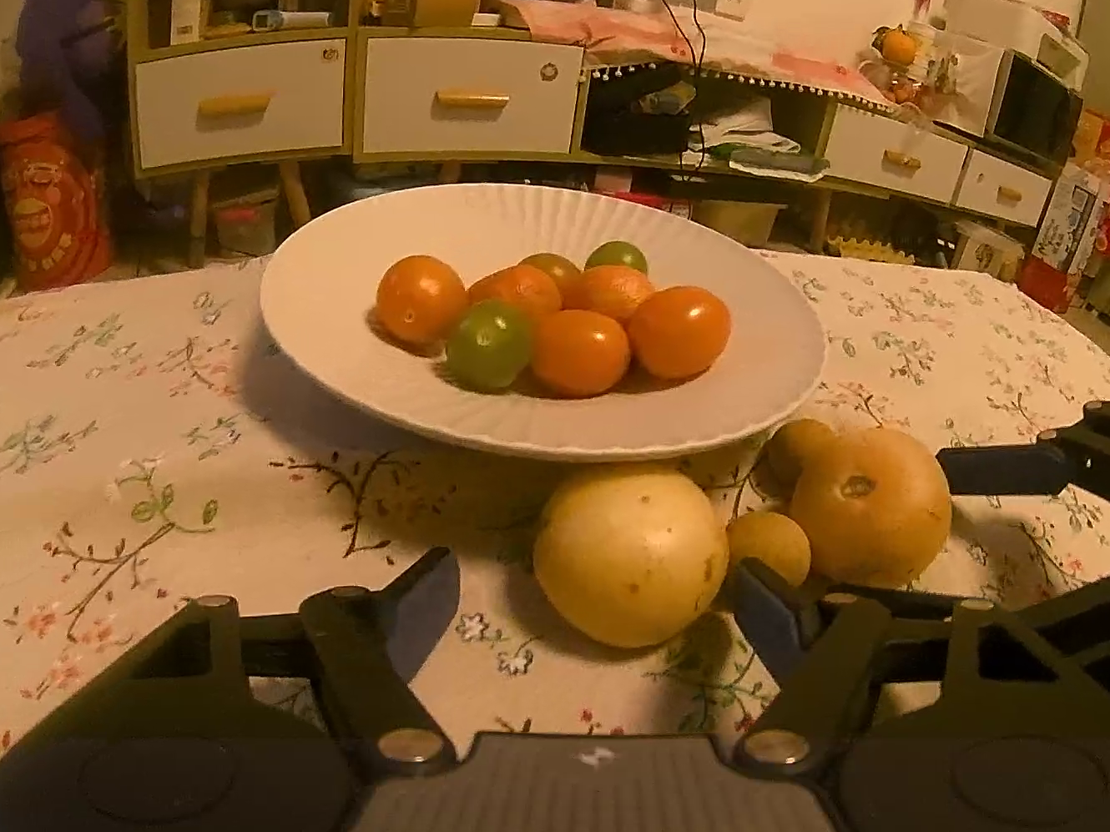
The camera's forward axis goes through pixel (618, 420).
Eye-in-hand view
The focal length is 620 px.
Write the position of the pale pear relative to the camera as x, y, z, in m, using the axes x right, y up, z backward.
(0.008, -0.031, -0.141)
